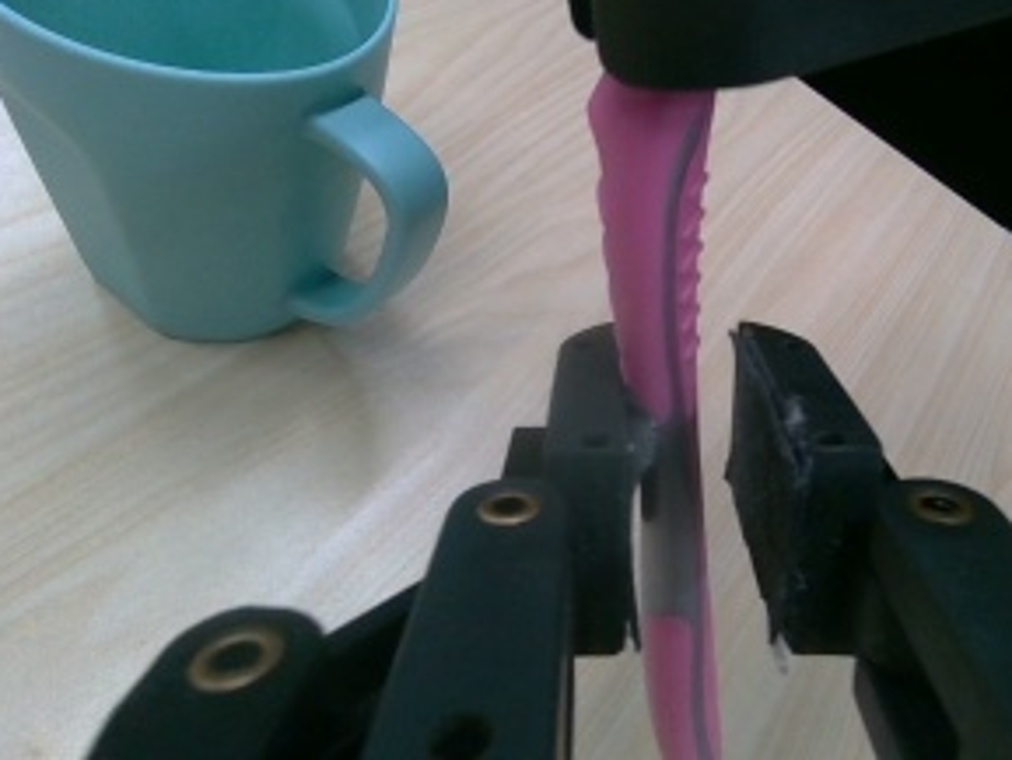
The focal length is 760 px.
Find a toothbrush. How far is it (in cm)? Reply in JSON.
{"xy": [653, 124], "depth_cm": 7.6}
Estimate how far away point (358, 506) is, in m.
0.208
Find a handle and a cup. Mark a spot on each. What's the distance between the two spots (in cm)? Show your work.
Handle: pixel (358, 127), depth ≈ 16.3 cm
Cup: pixel (183, 36), depth ≈ 21.2 cm
Offset across the image ≈ 7.7 cm
Depth offset = 21.2 - 16.3 = 4.9 cm
Distance = √(offset across the image² + depth offset²) = √(7.7² + 4.9²) = 9.1 cm
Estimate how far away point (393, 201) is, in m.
0.162
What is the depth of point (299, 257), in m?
0.203
